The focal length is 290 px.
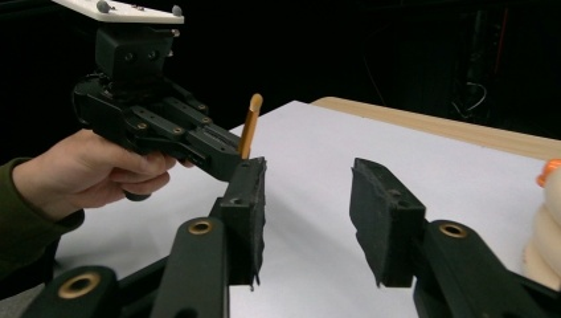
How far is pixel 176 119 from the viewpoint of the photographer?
8.78 inches

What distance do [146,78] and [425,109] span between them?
1394mm

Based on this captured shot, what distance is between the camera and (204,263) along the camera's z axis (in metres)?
0.056

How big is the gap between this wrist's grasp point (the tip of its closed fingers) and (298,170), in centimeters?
30.1

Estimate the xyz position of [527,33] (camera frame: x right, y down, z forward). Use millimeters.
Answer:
(1116, -569, 1285)

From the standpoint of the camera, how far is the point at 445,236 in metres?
0.064

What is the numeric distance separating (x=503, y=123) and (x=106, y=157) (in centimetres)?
192.1

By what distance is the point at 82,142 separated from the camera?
21.6 centimetres

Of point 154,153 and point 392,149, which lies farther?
point 392,149

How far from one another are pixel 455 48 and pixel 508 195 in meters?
1.118

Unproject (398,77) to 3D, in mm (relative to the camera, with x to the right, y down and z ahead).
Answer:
(575, -398, 1379)

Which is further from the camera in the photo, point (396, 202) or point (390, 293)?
point (390, 293)

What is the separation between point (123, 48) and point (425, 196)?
1.028 feet

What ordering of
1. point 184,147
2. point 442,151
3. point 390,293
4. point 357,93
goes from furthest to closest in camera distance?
1. point 357,93
2. point 442,151
3. point 390,293
4. point 184,147

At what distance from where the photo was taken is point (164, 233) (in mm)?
354

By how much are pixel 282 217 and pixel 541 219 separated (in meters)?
0.225

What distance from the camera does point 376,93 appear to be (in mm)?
1445

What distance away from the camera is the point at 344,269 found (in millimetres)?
258

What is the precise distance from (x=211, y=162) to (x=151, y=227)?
23.8cm

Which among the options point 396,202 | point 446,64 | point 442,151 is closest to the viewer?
point 396,202

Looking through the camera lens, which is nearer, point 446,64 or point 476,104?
point 446,64

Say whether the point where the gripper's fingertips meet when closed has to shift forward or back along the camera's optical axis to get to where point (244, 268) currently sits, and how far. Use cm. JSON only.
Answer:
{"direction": "back", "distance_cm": 3.8}

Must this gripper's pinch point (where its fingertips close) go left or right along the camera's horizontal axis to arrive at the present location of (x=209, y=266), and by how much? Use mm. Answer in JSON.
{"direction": "left", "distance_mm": 22}

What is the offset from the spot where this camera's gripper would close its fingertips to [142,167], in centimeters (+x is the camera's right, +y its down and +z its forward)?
(-10.8, -0.3, 9.5)

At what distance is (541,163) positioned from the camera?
1.057 ft

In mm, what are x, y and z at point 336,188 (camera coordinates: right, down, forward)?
(71, 36, 359)

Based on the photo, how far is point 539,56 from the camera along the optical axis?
1.259m
